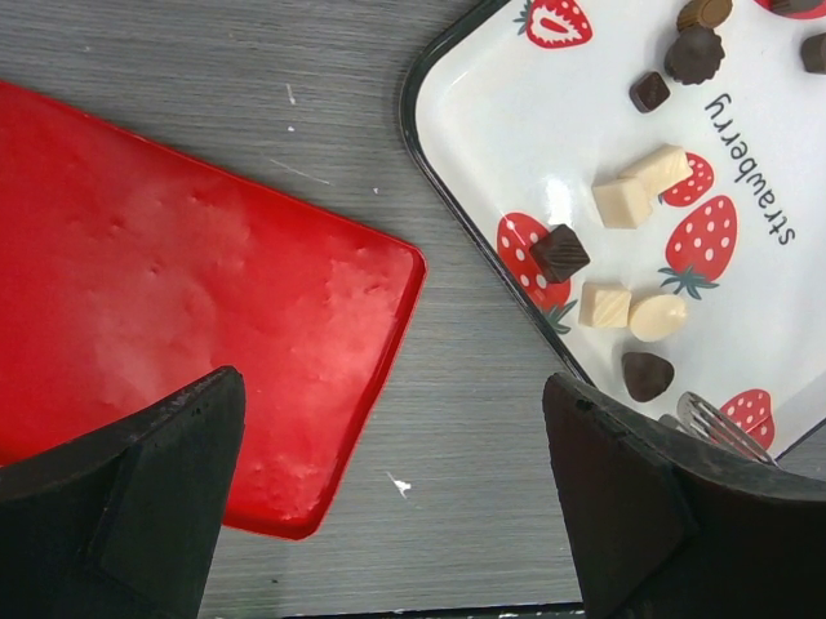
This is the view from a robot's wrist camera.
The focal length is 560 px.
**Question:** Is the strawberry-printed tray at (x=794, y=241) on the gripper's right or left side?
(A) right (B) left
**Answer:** A

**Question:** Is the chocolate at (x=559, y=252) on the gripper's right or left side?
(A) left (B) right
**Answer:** B

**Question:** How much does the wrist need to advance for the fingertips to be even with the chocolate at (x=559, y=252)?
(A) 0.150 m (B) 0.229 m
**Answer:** A

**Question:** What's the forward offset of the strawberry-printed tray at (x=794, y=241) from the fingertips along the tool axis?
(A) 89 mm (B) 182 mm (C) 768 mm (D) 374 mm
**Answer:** B

